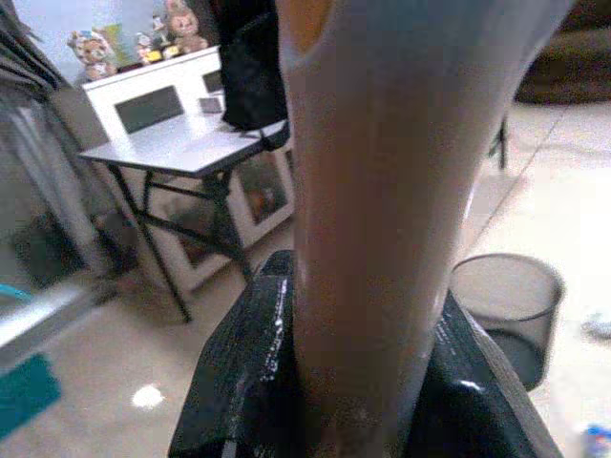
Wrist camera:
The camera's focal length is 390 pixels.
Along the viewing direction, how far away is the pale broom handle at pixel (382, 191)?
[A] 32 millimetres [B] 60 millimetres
[B]
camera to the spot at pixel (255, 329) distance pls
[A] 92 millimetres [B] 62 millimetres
[B]
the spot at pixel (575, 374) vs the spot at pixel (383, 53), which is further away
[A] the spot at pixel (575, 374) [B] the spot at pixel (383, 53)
[A]
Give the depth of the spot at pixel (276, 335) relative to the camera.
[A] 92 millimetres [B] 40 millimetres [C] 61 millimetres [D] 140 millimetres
[C]
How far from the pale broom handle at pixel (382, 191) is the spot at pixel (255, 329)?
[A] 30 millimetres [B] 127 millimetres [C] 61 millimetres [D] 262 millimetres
[A]
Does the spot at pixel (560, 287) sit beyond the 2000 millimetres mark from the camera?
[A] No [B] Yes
[A]
